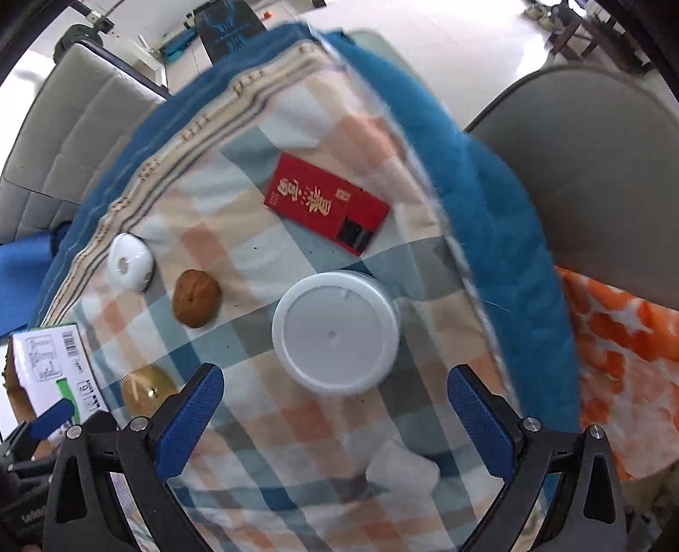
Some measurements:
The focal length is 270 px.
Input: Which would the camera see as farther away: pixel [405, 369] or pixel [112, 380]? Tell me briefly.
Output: Pixel [112, 380], by depth.
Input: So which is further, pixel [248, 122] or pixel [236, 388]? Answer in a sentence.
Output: I'd go with pixel [236, 388].
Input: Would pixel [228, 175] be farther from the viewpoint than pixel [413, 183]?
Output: Yes
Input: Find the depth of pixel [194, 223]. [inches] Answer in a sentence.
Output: That's 6.2 inches.
